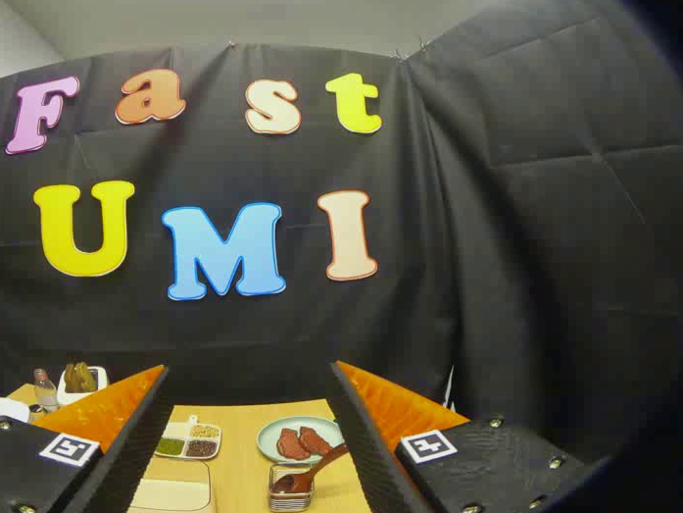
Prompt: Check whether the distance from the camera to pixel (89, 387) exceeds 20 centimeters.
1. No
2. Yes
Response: 2

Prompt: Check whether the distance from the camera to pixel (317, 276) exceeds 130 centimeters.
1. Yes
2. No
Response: 2

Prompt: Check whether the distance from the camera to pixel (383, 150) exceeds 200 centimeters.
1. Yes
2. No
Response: 2

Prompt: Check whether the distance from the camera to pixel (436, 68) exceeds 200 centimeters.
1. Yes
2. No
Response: 2

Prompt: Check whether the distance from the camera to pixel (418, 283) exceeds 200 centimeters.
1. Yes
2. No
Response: 2

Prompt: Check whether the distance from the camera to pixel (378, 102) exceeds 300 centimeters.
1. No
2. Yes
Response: 1

